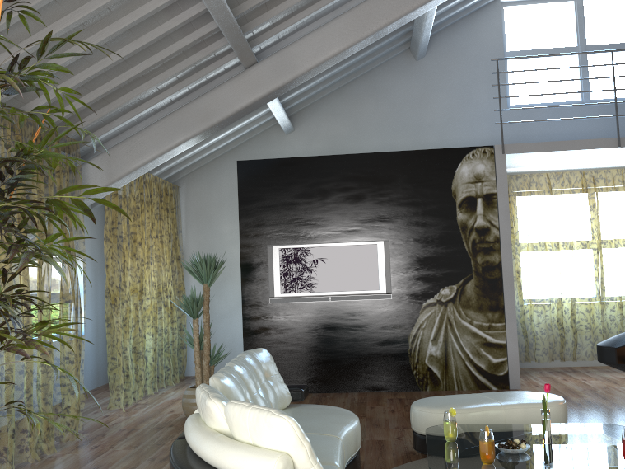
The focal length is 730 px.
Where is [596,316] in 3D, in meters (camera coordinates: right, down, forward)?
(5.40, 1.55, 14.19)

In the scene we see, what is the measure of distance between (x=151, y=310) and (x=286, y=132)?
33.9 feet

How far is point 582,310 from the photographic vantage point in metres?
14.2

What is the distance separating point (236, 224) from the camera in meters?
9.87

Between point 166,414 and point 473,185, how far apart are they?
399 centimetres

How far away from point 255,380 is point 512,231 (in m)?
15.6

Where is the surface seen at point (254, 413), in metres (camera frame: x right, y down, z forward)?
(-0.22, 0.68, 2.78)

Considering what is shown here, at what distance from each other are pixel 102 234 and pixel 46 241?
7.00 metres

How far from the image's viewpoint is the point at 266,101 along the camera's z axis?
22.3ft

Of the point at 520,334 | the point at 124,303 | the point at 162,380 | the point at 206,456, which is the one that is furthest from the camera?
the point at 162,380

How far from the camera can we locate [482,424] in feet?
15.2

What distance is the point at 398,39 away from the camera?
30.5 feet

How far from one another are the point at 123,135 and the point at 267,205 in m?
1.77

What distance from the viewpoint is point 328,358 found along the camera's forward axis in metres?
8.01

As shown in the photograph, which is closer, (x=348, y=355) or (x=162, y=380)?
(x=348, y=355)

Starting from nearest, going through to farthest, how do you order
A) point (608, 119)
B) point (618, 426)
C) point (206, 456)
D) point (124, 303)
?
point (206, 456) < point (618, 426) < point (608, 119) < point (124, 303)

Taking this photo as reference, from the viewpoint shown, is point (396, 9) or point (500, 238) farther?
point (500, 238)

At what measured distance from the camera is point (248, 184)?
818cm

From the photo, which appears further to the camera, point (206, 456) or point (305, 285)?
point (305, 285)

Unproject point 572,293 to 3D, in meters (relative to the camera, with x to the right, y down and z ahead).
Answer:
(6.41, 1.46, 18.34)

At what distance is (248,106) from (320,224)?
6.28 feet

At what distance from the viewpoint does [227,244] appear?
9.86 metres

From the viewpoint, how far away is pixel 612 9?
9.74m
